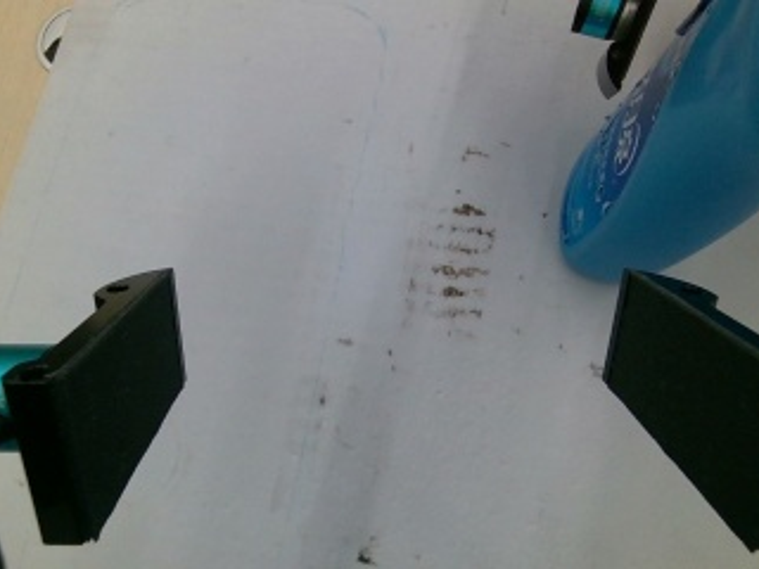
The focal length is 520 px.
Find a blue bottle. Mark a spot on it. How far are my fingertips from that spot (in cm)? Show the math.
Where the fingertips would meet: pixel (392, 318), depth ≈ 11.4 cm
Blue bottle: pixel (731, 122), depth ≈ 13.9 cm
Forward = object depth - fingertip depth = 13.9 - 11.4 = 2.5 cm
Right of the fingertips ≈ 9.5 cm
Down from the fingertips ≈ -5.2 cm
Distance = √(forward² + right² + down²) = √(2.5² + 9.5² + (-5.2)²) = 11.1 cm
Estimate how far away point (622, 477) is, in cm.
24.1
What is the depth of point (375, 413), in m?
0.257
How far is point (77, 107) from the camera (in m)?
0.310
